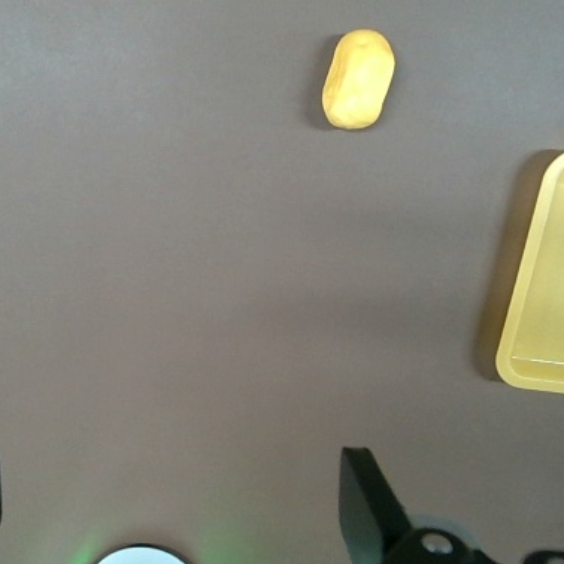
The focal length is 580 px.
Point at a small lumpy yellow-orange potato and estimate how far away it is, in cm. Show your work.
Position in the image: (363, 58)
Opposite edges: (343, 129), (373, 30)
Apparent size = √((373 - 343)² + (129 - 30)²) = 103 px
Actual size ≈ 9.4 cm
Depth = focal length × actual size / apparent size = 580 × 9.4 / 103 = 52.9 cm
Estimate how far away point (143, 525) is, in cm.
72.6
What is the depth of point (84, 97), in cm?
60.5
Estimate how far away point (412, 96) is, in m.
0.593
